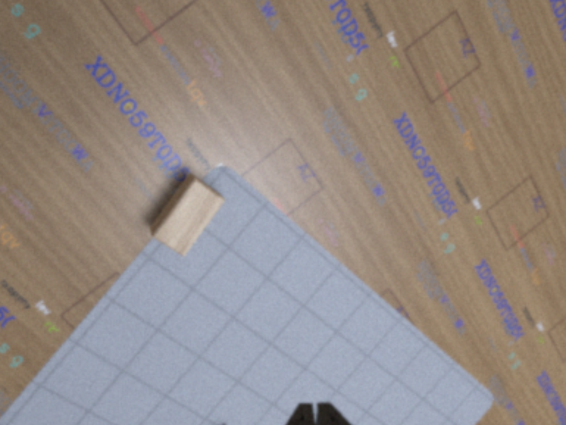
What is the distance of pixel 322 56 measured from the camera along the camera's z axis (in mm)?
423

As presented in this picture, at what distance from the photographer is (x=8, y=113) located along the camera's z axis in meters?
0.37

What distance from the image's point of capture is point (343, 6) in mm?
419

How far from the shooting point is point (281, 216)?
0.44 m

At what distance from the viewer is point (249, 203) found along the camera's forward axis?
0.43 meters

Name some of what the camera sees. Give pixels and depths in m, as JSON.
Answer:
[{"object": "block", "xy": [187, 215], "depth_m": 0.396}]

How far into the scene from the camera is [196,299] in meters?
0.44

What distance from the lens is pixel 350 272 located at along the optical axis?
0.48 metres

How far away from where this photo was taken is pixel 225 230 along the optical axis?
433 millimetres
